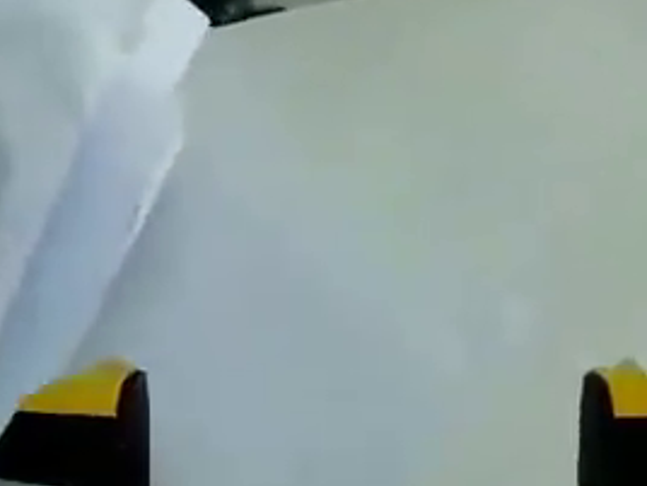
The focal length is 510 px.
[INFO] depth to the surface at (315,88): 35.4 cm
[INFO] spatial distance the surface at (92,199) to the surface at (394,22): 33.4 cm
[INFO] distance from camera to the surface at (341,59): 38.6 cm
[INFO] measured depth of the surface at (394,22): 43.2 cm
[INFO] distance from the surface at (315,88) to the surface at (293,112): 3.5 cm
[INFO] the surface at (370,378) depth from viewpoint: 19.1 cm
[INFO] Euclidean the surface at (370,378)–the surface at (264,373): 4.1 cm
